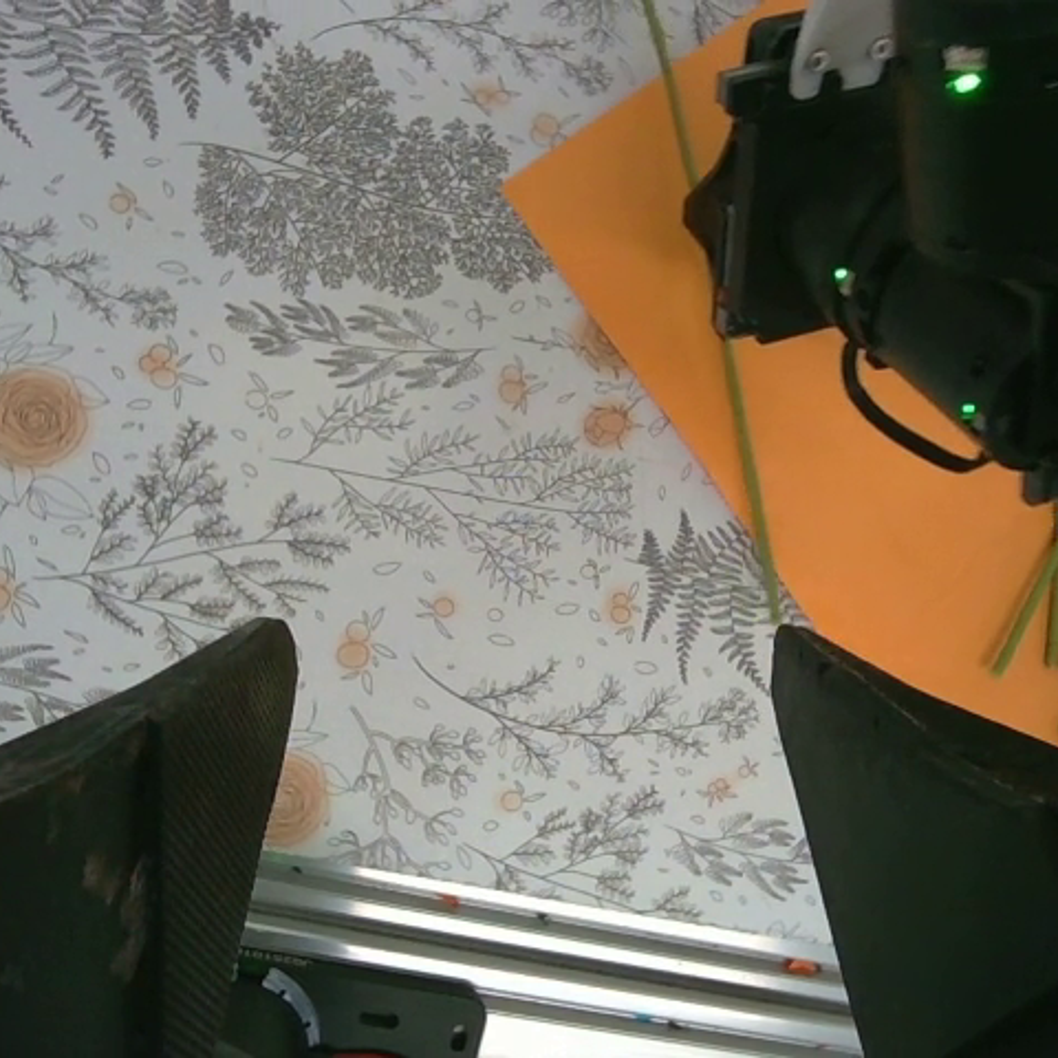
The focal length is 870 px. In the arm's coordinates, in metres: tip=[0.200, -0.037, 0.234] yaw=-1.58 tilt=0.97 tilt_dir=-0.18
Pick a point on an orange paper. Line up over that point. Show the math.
Orange paper: pixel (911, 560)
Spot straight below the gripper: (408, 615)
Offset right in the picture ≈ 0.241 m
Offset up in the picture ≈ 0.027 m
Picture right, in the arm's axes = (cos(yaw), sin(yaw)) = (cos(-1.58), sin(-1.58)) = (-0.009, -1.000)
Picture up, in the arm's axes = (-sin(yaw), cos(yaw)) = (1.000, -0.009)
Move = offset right * picture right + offset up * picture up = 0.241 * (-0.009, -1.000) + 0.027 * (1.000, -0.009) = (0.025, -0.241) m
New position = tip + move = (0.200, -0.037) + (0.025, -0.241) = (0.225, -0.278) m
Length of the move = sqrt(0.025^2 + (-0.241)^2) = 0.242 m
Already lined up (within 0.02 m)? 0.242 >= 0.02, so no
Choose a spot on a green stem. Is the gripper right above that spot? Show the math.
Green stem: pixel (768, 571)
Spot straight below the gripper: (408, 615)
Offset right in the picture ≈ 0.165 m
Offset up in the picture ≈ 0.021 m
Picture right, in the arm's axes = (cos(yaw), sin(yaw)) = (cos(-1.58), sin(-1.58)) = (-0.009, -1.000)
Picture up, in the arm's axes = (-sin(yaw), cos(yaw)) = (1.000, -0.009)
Move = offset right * picture right + offset up * picture up = 0.165 * (-0.009, -1.000) + 0.021 * (1.000, -0.009) = (0.020, -0.165) m
New position = tip + move = (0.200, -0.037) + (0.020, -0.165) = (0.220, -0.202) m
Length of the move = sqrt(0.020^2 + (-0.165)^2) = 0.166 m
Lined up (within 0.02 m)? 0.166 >= 0.02, so no
